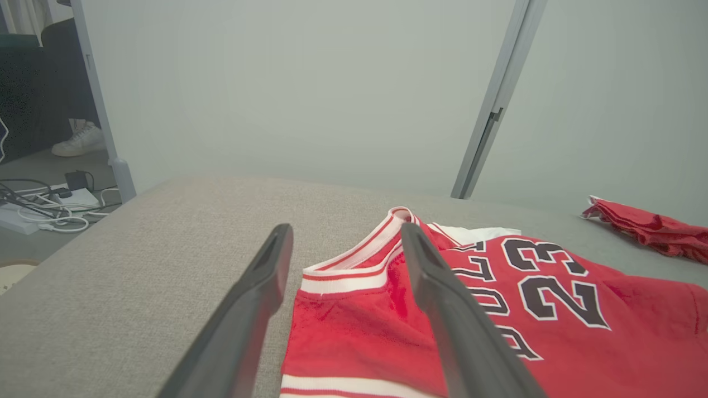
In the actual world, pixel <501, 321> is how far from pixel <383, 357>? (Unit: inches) 4.3 in
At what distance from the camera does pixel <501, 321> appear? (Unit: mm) 221 mm
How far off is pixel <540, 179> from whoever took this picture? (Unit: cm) 80.2 cm
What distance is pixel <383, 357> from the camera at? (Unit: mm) 181 mm
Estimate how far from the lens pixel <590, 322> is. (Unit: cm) 21.8 cm
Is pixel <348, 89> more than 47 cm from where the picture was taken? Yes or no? yes
